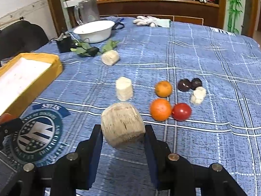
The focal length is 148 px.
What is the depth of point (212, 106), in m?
0.24
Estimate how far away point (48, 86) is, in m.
0.34
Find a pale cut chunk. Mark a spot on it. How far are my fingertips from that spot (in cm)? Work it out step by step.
Where the fingertips would meet: at (122, 133), depth ~ 12.9 cm
Pale cut chunk: at (122, 125), depth ~ 10.5 cm
Forward = object depth - fingertip depth = 10.5 - 12.9 = -2.4 cm
Right of the fingertips ~ -0.1 cm
Down from the fingertips ~ -1.3 cm
Total distance = sqrt(forward**2 + right**2 + down**2) = sqrt((-2.4)**2 + (-0.1)**2 + (-1.3)**2) = 2.7 cm
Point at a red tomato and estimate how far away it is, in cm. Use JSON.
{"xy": [181, 111], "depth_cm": 21.2}
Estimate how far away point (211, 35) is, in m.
0.45
